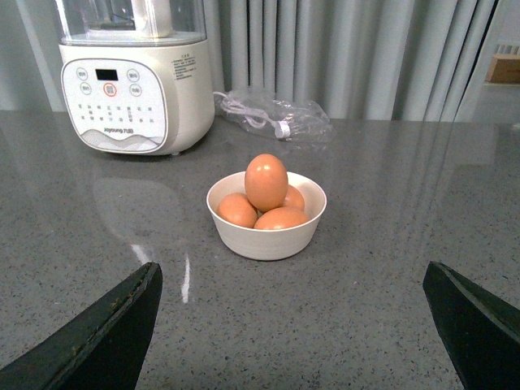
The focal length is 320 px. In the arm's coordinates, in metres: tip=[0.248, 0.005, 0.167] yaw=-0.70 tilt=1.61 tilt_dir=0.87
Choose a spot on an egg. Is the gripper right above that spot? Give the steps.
Egg: pixel (266, 182)
Going straight down, the gripper lands: below the picture
Error right in the picture ≈ -0.004 m
Error up in the picture ≈ 0.199 m
Picture right, in the arm's axes = (cos(yaw), sin(yaw)) = (cos(-0.70), sin(-0.70)) = (0.765, -0.644)
Picture up, in the arm's axes = (-sin(yaw), cos(yaw)) = (0.644, 0.765)
Move = error right * picture right + error up * picture up = -0.004 * (0.765, -0.644) + 0.199 * (0.644, 0.765) = (0.125, 0.155) m
Goal = tip + move = (0.248, 0.005) + (0.125, 0.155) = (0.373, 0.160) m
Distance to move = sqrt(0.125^2 + 0.155^2) = 0.199 m
Lined up (within 0.02 m)? 0.199 >= 0.02, so no
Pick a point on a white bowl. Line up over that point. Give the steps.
White bowl: pixel (268, 240)
Going straight down, the gripper lands: below the picture
Error right in the picture ≈ -0.004 m
Error up in the picture ≈ 0.156 m
Picture right, in the arm's axes = (cos(yaw), sin(yaw)) = (cos(-0.70), sin(-0.70)) = (0.765, -0.644)
Picture up, in the arm's axes = (-sin(yaw), cos(yaw)) = (0.644, 0.765)
Move = error right * picture right + error up * picture up = -0.004 * (0.765, -0.644) + 0.156 * (0.644, 0.765) = (0.097, 0.122) m
Goal = tip + move = (0.248, 0.005) + (0.097, 0.122) = (0.345, 0.127) m
Distance to move = sqrt(0.097^2 + 0.122^2) = 0.156 m
Lined up to begin with (within 0.02 m)? 0.156 >= 0.02, so no
